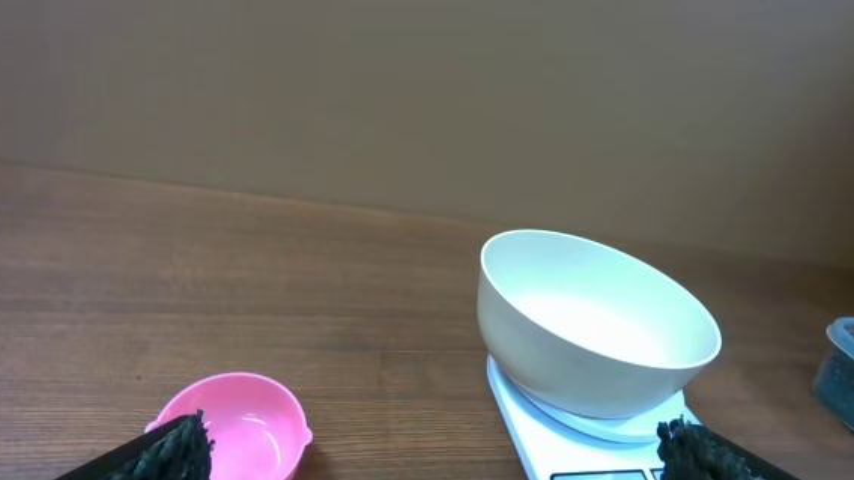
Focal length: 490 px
**Question:** If the image were mistakenly rotated a full 360 degrees, which side of centre would the scale seen at (588,458) land on, right or left?
A: right B: left
**Answer:** A

**Question:** If the robot shifts sideways to the camera's left, does it go toward or away from the bowl seen at (599,331)?
A: away from B: toward
**Answer:** A

**Question:** Sliding the camera sideways to get the scale seen at (588,458) out of the shot quickest, which way should it move, left or right?
A: left B: right
**Answer:** A

